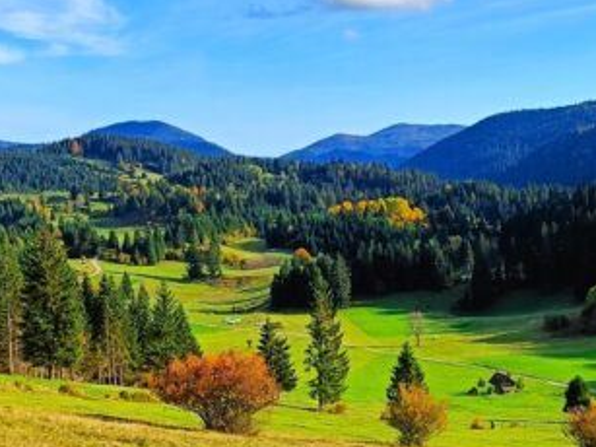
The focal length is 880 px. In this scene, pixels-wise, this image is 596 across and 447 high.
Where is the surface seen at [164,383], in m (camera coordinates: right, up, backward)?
(-9.78, -11.74, -65.46)

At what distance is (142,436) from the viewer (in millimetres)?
45326

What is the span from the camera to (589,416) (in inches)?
2557

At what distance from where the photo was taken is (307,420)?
80.4 meters

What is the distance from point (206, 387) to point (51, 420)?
1712 cm

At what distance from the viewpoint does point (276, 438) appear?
2272 inches

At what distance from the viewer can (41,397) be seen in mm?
71382

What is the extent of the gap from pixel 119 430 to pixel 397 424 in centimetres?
2473

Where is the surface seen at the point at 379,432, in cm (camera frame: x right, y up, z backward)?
(703, -1777, -7539)

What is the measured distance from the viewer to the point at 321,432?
233ft

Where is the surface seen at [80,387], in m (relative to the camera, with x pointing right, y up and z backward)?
(-19.67, -14.86, -81.22)

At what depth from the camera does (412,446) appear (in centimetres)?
6250

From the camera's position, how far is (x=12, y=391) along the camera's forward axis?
7196 cm

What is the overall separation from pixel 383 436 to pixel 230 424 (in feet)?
51.6

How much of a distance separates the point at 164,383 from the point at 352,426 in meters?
20.9

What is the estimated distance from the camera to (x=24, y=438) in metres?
39.9
